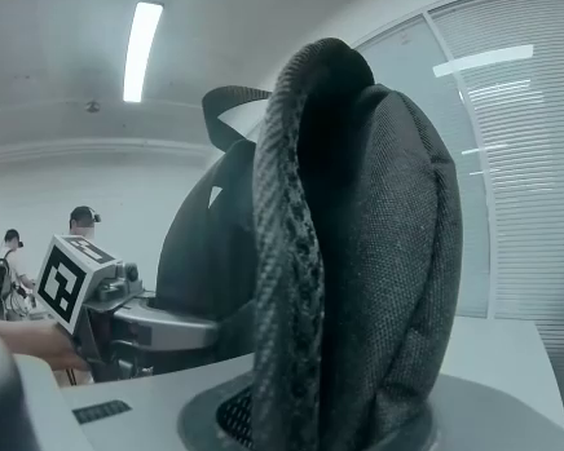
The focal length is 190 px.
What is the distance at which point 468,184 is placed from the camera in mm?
605

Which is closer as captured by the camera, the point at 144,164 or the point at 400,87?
the point at 400,87

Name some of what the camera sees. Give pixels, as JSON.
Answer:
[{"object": "mesh strap", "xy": [282, 308]}]

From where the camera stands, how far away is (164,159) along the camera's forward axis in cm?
299.0

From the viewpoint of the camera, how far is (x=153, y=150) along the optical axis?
2.833 m

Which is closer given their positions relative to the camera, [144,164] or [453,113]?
[453,113]

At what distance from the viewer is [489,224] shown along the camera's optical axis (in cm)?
53.2

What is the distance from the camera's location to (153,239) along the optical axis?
8.771ft

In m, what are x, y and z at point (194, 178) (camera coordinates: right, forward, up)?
(-1.444, 3.168, 0.781)

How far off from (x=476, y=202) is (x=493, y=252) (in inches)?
8.78

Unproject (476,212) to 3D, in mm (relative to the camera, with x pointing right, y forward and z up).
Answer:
(796, 581, 81)

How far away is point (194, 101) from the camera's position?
2676mm

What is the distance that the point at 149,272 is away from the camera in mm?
2540

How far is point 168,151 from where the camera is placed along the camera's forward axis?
2952 millimetres

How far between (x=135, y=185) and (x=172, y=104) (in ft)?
4.258

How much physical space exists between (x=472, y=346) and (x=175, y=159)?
12.804 ft

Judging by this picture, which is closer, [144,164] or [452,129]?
[452,129]

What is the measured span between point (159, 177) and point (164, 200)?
393 mm
